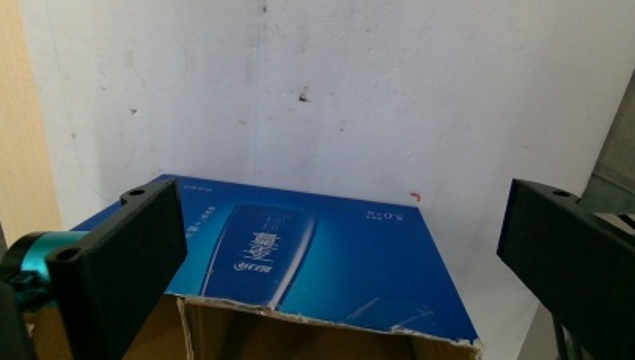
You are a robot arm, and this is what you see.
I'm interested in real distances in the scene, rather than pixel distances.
**distance pixel (464,14) and pixel (104,288)**
about 29.5 cm

**Pixel (151,84): how much farther than pixel (104,288)?**
about 23.2 cm

**Find the distance between pixel (2,71) and the camera.**
about 31.1 cm

